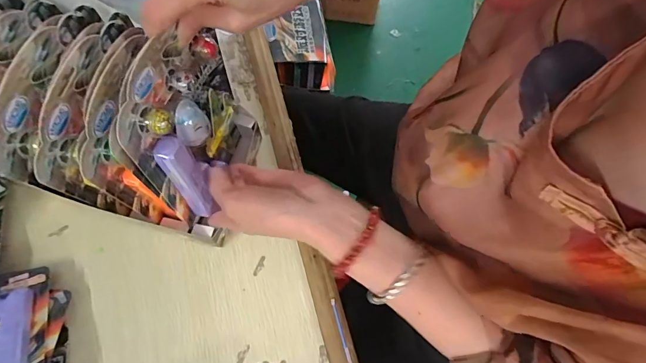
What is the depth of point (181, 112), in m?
0.33
